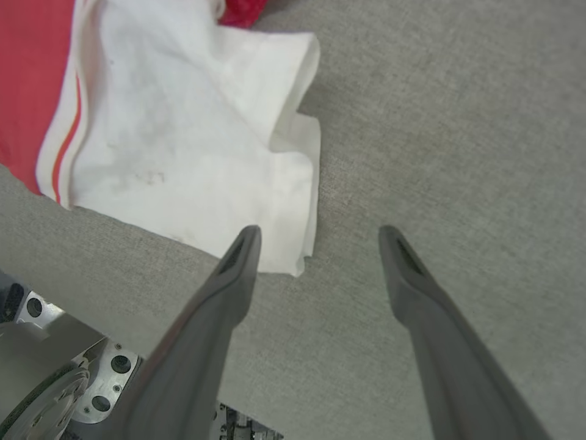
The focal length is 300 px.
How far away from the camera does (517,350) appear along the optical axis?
13.9 cm

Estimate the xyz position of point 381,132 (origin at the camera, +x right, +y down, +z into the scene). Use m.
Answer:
(0.040, -0.040, 0.132)

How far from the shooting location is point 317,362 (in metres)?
0.16

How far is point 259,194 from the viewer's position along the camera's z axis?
0.462ft

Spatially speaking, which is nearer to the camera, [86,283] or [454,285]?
[454,285]

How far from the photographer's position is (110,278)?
0.550 ft

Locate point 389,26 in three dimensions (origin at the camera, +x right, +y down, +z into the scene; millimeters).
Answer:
(42, -84, 124)

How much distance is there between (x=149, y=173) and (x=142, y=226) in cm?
2.8

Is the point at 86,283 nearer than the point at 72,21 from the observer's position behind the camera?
No

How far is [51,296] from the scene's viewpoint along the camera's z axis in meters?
0.18

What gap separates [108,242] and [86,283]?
0.03 metres

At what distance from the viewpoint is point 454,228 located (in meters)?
0.14

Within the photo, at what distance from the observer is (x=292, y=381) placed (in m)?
0.16

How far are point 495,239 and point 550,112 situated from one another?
0.06 metres

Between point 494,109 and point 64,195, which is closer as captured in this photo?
point 494,109

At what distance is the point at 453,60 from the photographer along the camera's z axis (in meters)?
0.12

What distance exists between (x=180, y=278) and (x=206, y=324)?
0.09 m

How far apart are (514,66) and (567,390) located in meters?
0.16

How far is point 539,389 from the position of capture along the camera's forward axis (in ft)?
0.46

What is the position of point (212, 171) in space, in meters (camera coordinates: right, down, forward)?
(-0.038, -0.023, 0.142)
